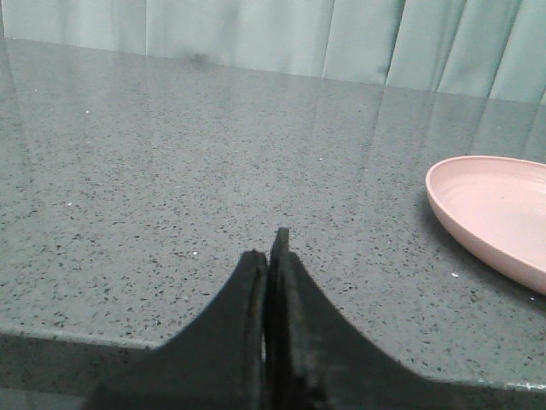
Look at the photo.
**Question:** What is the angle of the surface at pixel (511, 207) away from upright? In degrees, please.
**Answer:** roughly 86°

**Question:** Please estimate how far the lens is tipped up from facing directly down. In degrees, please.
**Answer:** roughly 61°

